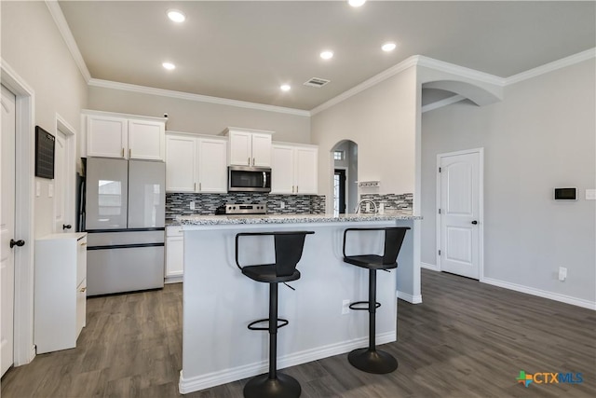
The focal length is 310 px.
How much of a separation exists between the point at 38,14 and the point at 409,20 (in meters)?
3.18

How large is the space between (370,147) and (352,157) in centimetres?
394

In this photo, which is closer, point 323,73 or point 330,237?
point 330,237

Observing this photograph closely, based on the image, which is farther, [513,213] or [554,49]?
[513,213]

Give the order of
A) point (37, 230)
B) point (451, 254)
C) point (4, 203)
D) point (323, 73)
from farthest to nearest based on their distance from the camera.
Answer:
point (451, 254) > point (323, 73) > point (37, 230) > point (4, 203)

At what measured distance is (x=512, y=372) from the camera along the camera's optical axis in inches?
90.7

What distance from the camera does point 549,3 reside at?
2.73 m

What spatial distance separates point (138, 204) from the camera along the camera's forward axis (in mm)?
4121

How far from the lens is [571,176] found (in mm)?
3814

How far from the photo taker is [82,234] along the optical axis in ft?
9.46

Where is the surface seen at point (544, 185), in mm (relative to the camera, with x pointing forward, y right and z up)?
(4062, 3181, 168)

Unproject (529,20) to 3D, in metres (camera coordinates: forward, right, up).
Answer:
(2.99, 2.20, 1.70)

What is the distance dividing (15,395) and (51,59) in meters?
2.71

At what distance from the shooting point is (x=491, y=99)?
14.8ft

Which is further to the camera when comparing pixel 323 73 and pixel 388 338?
pixel 323 73

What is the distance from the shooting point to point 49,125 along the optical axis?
287cm

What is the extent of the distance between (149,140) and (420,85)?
143 inches

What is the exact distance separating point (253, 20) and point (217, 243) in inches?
87.4

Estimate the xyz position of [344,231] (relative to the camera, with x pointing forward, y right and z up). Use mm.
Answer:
(2588, 379, -268)

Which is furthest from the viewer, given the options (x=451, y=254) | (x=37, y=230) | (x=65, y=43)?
(x=451, y=254)

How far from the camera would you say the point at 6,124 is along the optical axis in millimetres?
2170

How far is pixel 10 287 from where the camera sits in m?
2.24

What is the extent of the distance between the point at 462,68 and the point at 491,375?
355cm
